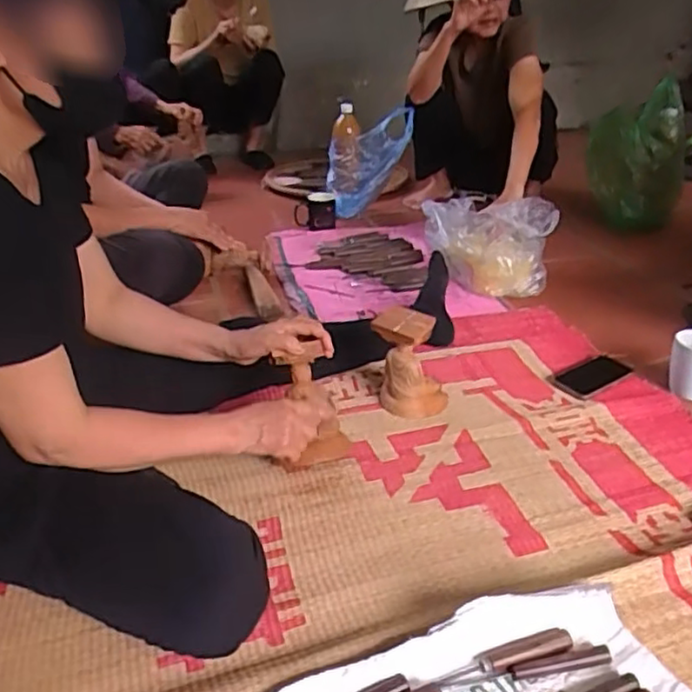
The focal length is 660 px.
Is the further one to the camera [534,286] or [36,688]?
[534,286]

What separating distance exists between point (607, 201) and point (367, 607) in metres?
1.474

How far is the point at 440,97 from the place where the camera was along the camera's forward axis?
192.5cm

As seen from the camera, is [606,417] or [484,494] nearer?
[484,494]

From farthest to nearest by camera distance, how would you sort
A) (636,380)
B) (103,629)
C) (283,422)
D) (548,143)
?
(548,143)
(636,380)
(283,422)
(103,629)

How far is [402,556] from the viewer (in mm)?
848

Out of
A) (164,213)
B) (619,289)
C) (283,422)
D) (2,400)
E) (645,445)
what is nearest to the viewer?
(2,400)

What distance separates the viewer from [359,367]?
48.46 inches

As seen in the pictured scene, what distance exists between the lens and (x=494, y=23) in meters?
1.803

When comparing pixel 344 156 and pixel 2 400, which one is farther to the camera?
pixel 344 156

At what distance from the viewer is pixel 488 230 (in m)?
1.533

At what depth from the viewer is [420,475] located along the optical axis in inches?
38.74

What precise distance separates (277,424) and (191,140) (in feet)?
4.918

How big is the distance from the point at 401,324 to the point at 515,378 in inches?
11.98

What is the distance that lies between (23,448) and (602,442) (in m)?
0.837

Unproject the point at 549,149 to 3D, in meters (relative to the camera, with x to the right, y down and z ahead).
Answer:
(0.598, -0.578, 1.949)

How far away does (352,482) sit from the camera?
971mm

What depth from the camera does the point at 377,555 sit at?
2.799 feet

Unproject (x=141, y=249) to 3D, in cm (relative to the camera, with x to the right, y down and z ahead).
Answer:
(-38.1, -18.0, 123.5)

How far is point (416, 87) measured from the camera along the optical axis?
190.8 cm

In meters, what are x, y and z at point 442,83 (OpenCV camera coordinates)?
(0.274, -0.750, 1.892)

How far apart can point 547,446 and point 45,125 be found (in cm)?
82.3

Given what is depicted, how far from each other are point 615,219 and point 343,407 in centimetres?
117.5
